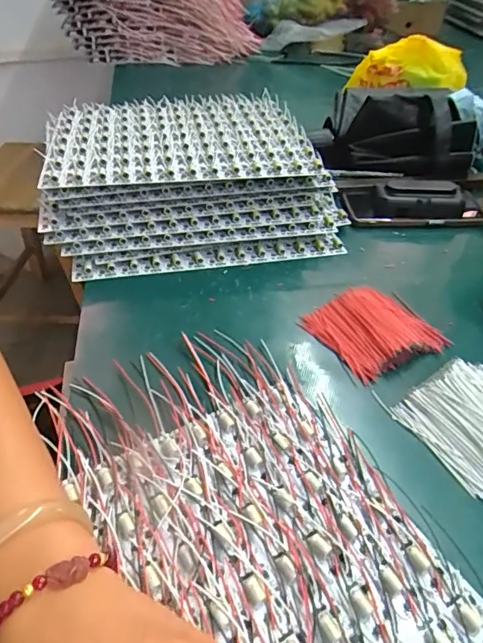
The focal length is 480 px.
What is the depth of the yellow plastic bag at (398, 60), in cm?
79.5
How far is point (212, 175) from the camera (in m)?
0.534
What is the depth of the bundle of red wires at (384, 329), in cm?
42.4
